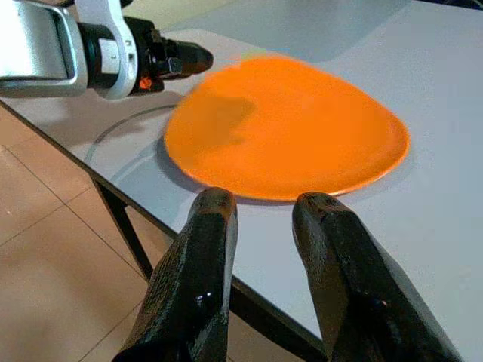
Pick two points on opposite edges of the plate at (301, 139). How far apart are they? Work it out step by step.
Actual size ~ 22.2 cm
Endpoints: (183, 99), (390, 170)
Size in pixels = sqrt((390 - 183)**2 + (170 - 99)**2) = 219 px
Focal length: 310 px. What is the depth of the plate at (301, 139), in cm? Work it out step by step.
Distance from the camera = focal length * actual size / size in pixels = 310 * 22.2 / 219 = 31.4 cm
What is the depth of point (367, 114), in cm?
31.6
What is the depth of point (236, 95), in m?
0.355
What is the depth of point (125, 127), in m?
0.329
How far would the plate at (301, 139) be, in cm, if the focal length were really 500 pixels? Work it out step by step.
Distance from the camera = focal length * actual size / size in pixels = 500 * 22.2 / 219 = 50.7 cm
